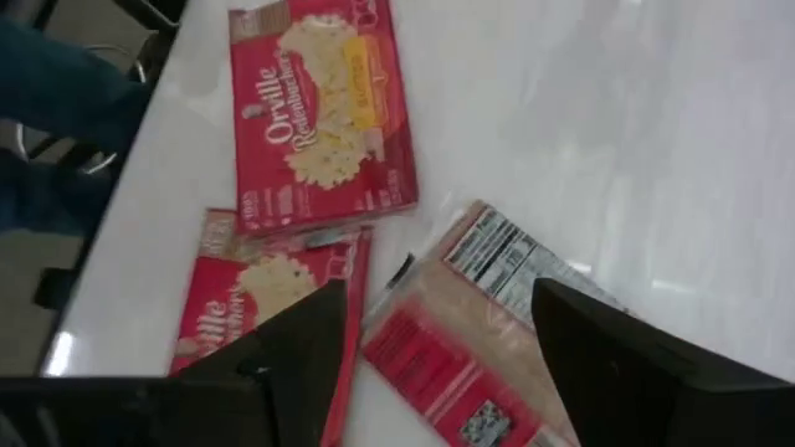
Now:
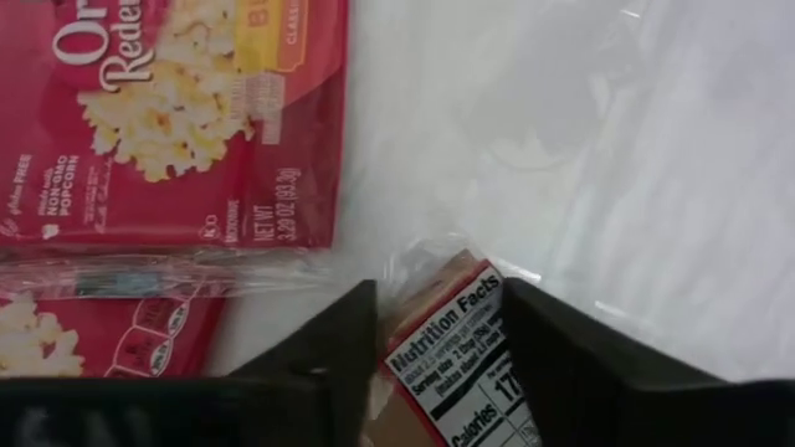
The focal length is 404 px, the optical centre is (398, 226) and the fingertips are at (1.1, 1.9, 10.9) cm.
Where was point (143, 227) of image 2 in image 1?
[328, 211]
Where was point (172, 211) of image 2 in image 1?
[340, 201]
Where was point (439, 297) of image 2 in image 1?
[468, 226]
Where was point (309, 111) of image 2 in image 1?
[395, 142]
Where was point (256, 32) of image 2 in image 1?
[363, 109]
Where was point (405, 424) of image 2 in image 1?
[462, 289]
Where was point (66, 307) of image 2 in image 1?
[301, 254]
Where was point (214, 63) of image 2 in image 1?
[345, 128]
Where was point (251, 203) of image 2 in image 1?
[377, 189]
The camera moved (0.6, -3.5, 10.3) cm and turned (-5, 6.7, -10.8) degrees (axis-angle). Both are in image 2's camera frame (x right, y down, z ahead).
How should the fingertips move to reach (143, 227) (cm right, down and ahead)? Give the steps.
In image 1: (328, 211)
Lens distortion: small
Without the rotation = (328, 211) rotated by (5, -6.7, 10.8) degrees = (285, 157)
Disparity in x = 285 − 143 = 142 px
Pixels from centre = 285 − 398 = -113 px
Depth = (focal length × move right − pixels from centre × move ahead) ÷ disparity = (404 × 0.6 − (-113) × 10.3) ÷ 142 = (242.4 − (-1163.9)) ÷ 142 = 1406.3 ÷ 142 = 9.9 cm
Right of the camera = (x − centre x) × depth ÷ focal length = (143 − 398) × 9.9 ÷ 404 = -6.2 cm
Down from the camera = (y − centre y) × depth ÷ focal length = (227 − 226) × 9.9 ÷ 404 = 0.0 cm
Offset = (right, down, depth) − fingertips = (-6.2, 0.0, 9.9) − (1.1, 1.9, 10.9) = (-7.3, -1.9, -1.0) cm
If I closed now, would that point be between the fingertips? no
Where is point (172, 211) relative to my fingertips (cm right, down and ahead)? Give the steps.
In image 1: (340, 201)
Lens distortion: small
Without the rotation = (340, 201) rotated by (5, -6.7, 10.8) degrees = (299, 149)
Disparity in x = 299 − 172 = 127 px
Pixels from centre = 299 − 398 = -99 px
Depth = (focal length × move right − pixels from centre × move ahead) ÷ disparity = (404 × 0.6 − (-99) × 10.3) ÷ 127 = (242.4 − (-1019.7)) ÷ 127 = 1262.1 ÷ 127 = 9.9 cm
Right of the camera = (x − centre x) × depth ÷ focal length = (172 − 398) × 9.9 ÷ 404 = -5.5 cm
Down from the camera = (y − centre y) × depth ÷ focal length = (211 − 226) × 9.9 ÷ 404 = -0.4 cm
Offset = (right, down, depth) − fingertips = (-5.5, -0.4, 9.9) − (1.1, 1.9, 10.9) = (-6.6, -2.3, -1.0) cm
If I closed now, would that point be between the fingertips? no
